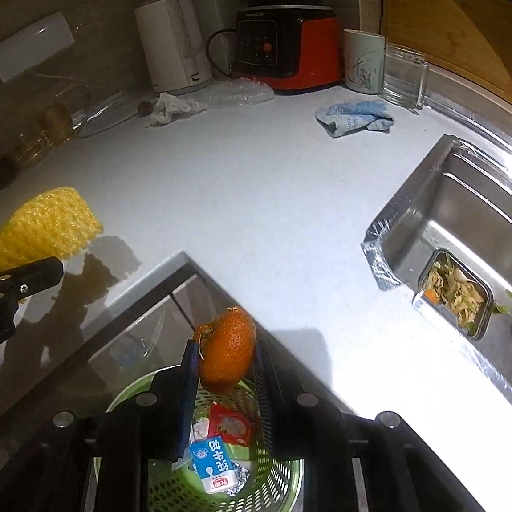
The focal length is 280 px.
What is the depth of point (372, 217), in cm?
23.2
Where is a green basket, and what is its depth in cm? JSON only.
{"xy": [181, 511], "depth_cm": 35.3}
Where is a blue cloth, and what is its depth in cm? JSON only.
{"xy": [356, 115], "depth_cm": 30.9}
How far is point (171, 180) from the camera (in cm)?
31.4
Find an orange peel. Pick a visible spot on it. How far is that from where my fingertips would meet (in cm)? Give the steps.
Where the fingertips would meet: at (227, 355), depth ≈ 12.9 cm
Orange peel: at (227, 354), depth ≈ 11.2 cm
Ahead = object depth - fingertip depth = 11.2 - 12.9 = -1.7 cm
Right of the fingertips ≈ 0.0 cm
Down from the fingertips ≈ -0.5 cm
Total distance = √(ahead² + right² + down²) = √((-1.7)² + 0.0² + (-0.5)²) = 1.8 cm
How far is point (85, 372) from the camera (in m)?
0.257
